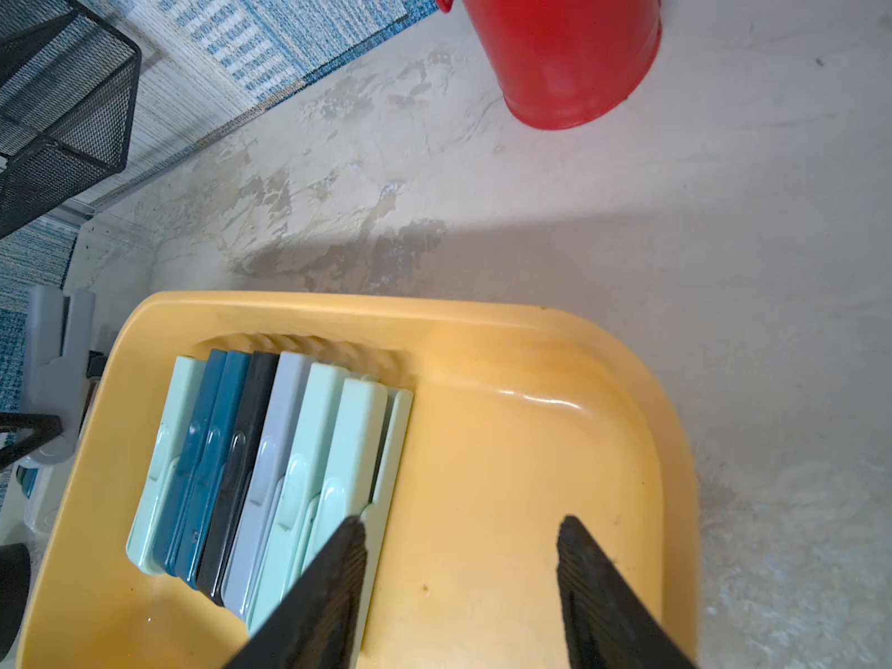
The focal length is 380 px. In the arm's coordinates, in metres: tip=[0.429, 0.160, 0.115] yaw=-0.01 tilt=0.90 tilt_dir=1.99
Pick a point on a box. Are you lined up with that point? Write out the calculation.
Box: pixel (510, 463)
Going straight down, the gripper lands at: (556, 512)
Offset right in the image ≈ -0.021 m
Offset up in the image ≈ 0.020 m
Image right, in the arm's axes = (cos(yaw), sin(yaw)) = (cos(-0.01), sin(-0.01)) = (1.000, -0.010)
Image up, in the arm's axes = (-sin(yaw), cos(yaw)) = (0.010, 1.000)
Move = offset right · image right + offset up · image up = -0.021 · (1.000, -0.010) + 0.020 · (0.010, 1.000) = (-0.021, 0.020) m
Goal = tip + move = (0.429, 0.160) + (-0.021, 0.020) = (0.408, 0.180) m
Length of the move = √((-0.021)² + 0.020²) = 0.029 m
Lined up (within 0.02 m)? 0.029 ≥ 0.02, so no
